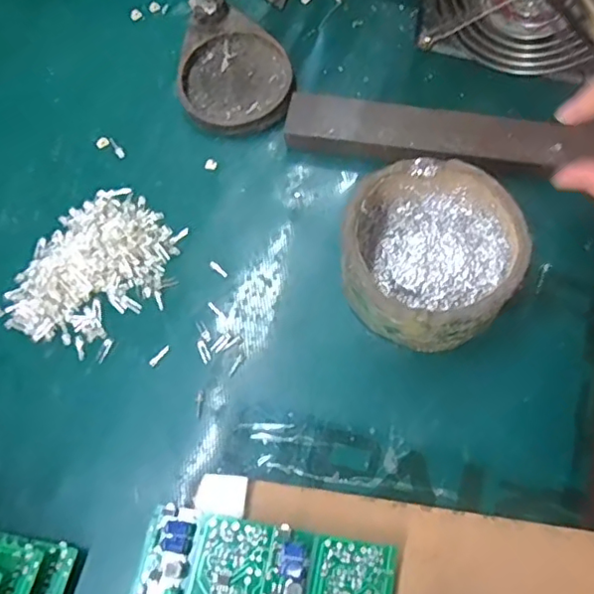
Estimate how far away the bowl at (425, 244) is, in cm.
29.3
